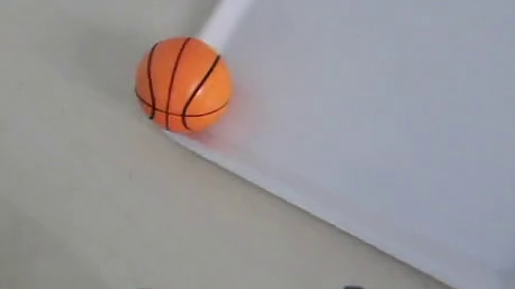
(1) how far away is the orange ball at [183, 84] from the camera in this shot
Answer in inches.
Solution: That's 12.5 inches.
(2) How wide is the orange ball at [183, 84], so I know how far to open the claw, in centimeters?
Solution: I'd say 5.7 centimeters.
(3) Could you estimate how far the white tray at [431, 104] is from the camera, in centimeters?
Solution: The camera is 32.6 centimeters from the white tray at [431, 104].
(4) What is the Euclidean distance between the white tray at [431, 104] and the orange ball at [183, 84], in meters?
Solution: Best guess: 0.145 meters.
